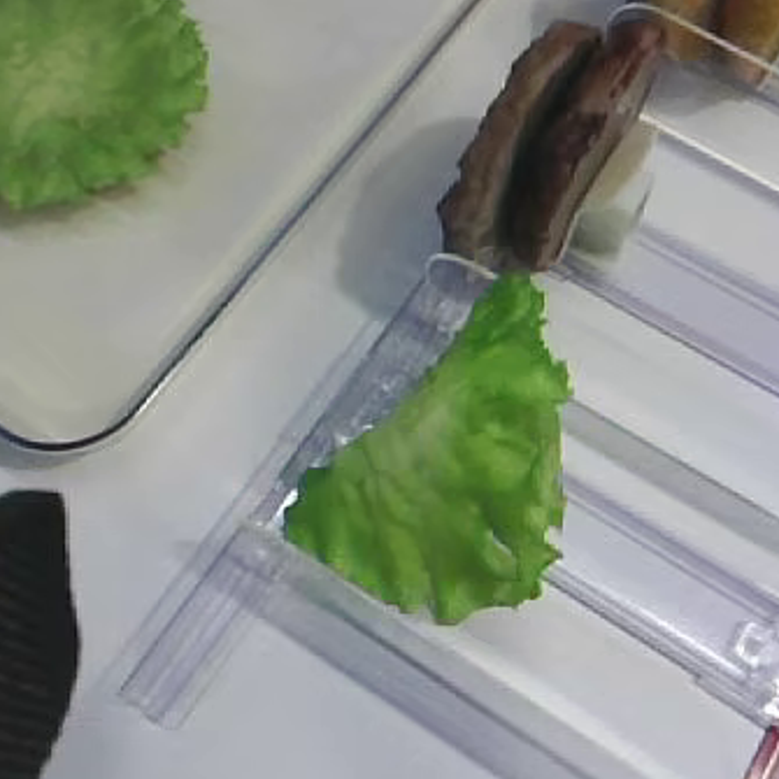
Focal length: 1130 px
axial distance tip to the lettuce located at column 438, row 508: 0.177 meters.
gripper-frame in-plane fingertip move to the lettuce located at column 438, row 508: Left by 0.005 meters / down by 0.100 meters.
